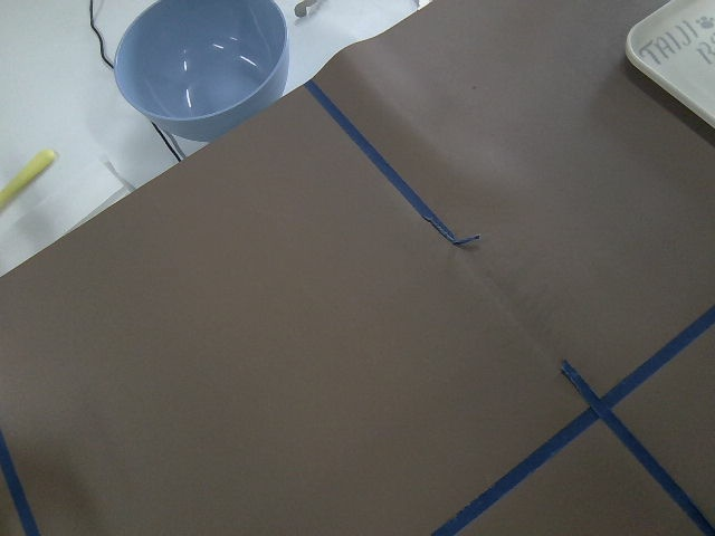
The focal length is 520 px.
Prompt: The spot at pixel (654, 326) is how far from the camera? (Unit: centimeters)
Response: About 39.8 cm

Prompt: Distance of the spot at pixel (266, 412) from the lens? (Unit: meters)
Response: About 0.408 m

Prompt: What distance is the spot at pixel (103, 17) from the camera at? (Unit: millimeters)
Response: About 724 mm

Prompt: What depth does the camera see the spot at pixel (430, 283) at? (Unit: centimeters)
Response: About 43.2 cm

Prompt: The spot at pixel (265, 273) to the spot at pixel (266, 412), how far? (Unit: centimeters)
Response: About 11.9 cm

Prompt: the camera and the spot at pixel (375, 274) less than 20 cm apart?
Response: No

